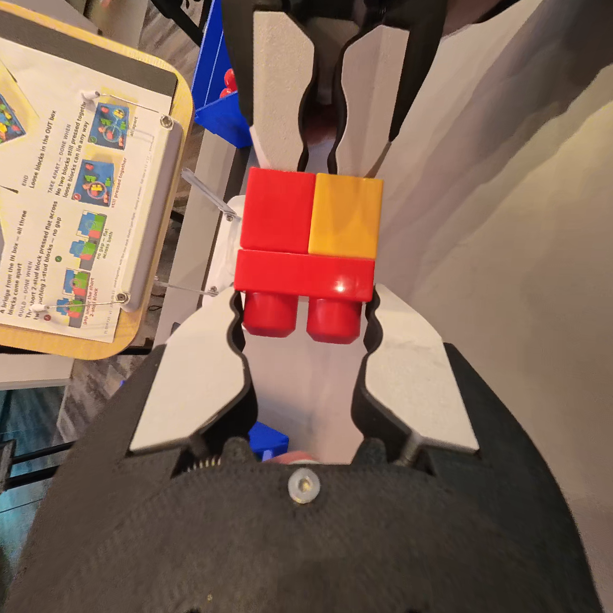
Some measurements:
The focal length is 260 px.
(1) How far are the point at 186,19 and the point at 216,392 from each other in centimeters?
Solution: 273.9
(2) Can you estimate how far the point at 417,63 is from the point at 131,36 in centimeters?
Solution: 603.9
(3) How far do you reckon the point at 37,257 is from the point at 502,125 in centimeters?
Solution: 48.1
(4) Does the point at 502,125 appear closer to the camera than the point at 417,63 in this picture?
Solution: No.
